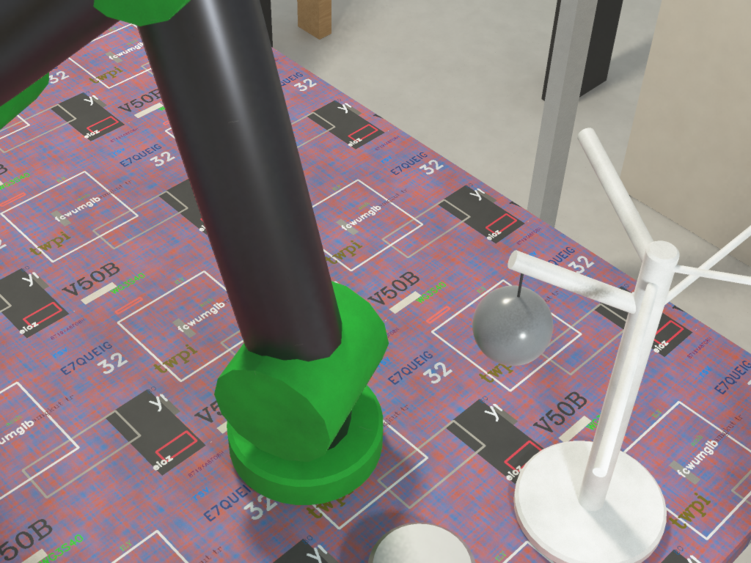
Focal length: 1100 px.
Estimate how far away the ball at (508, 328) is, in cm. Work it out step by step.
Actual size ≈ 5.5 cm
Edge pixels: (484, 353), (541, 297)
Size in the image = √((541 − 484)² + (353 − 297)²) = 80 px
Distance from the camera = focal length × actual size ÷ size in the image = 1100 × 5.5 ÷ 80 = 75.6 cm
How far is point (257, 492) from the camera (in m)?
0.93
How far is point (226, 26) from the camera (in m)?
0.67
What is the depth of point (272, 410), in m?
0.86
